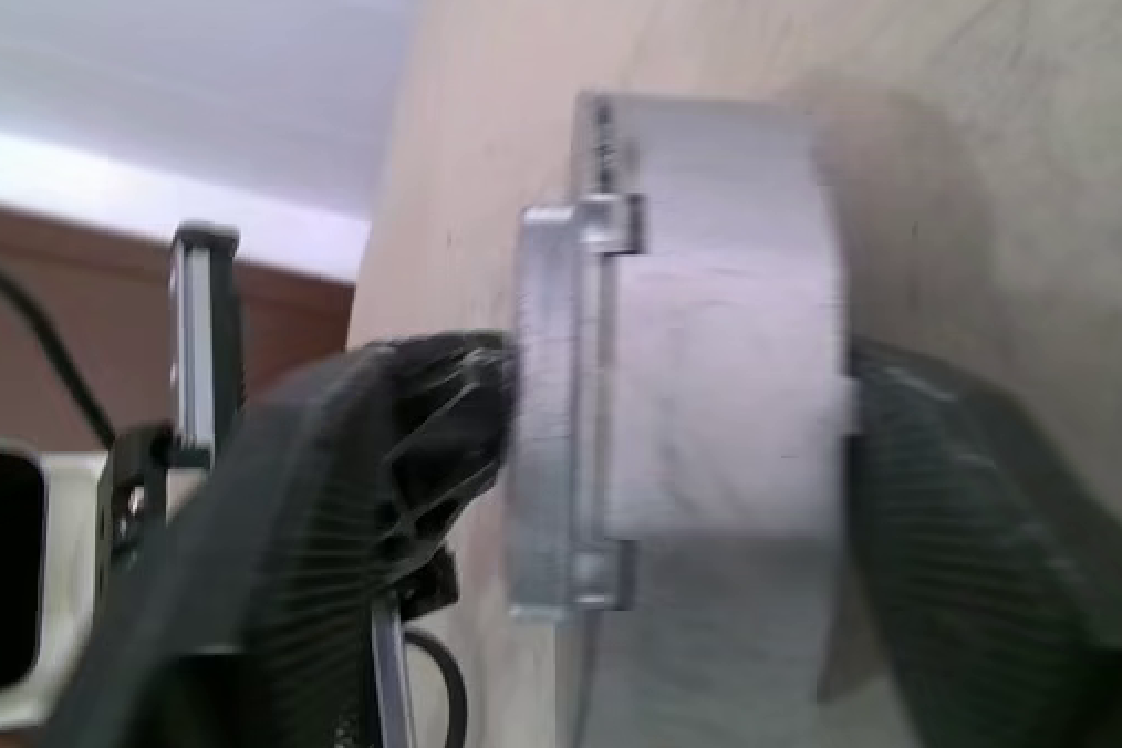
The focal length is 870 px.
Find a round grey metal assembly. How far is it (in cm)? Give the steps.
Pixel: (673, 525)
Endpoints: (516, 422), (841, 438)
Size in the image = √((841 - 516)² + (438 - 422)²) = 325 px
Real size ≈ 3.2 cm
Distance from the camera = focal length · real size / size in the image = 870 · 3.2 / 325 = 8.6 cm
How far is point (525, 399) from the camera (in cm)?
9.1
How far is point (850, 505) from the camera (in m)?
0.084
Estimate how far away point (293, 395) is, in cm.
8.1
